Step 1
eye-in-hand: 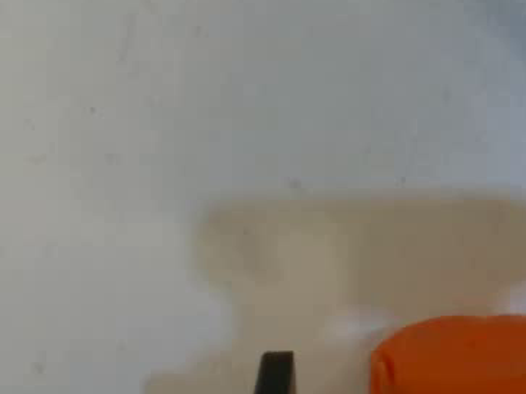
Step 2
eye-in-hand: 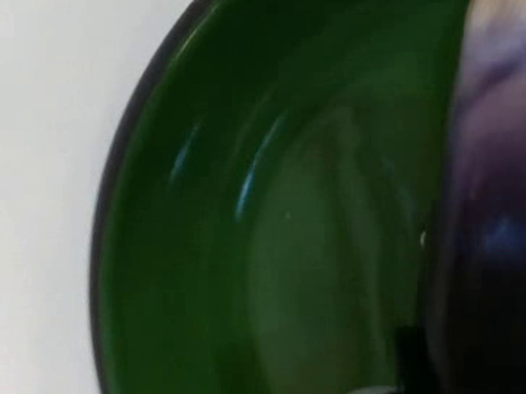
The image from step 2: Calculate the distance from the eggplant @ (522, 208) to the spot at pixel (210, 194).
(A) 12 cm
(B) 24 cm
(A) 12 cm
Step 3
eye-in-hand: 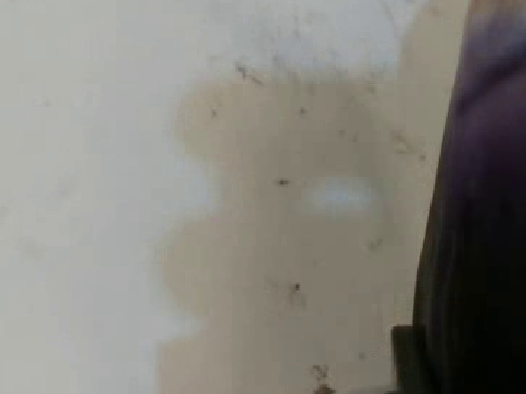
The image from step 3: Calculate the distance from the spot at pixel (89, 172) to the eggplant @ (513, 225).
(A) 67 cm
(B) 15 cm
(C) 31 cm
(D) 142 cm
(B) 15 cm
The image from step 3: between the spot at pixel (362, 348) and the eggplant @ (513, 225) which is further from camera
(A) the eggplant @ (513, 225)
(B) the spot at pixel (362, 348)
(B) the spot at pixel (362, 348)
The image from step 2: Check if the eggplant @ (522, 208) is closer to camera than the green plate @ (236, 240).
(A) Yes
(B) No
(A) Yes
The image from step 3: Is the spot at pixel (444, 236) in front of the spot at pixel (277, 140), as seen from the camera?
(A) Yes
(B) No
(A) Yes
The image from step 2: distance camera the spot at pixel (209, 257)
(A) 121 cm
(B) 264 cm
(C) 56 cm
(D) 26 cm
(D) 26 cm
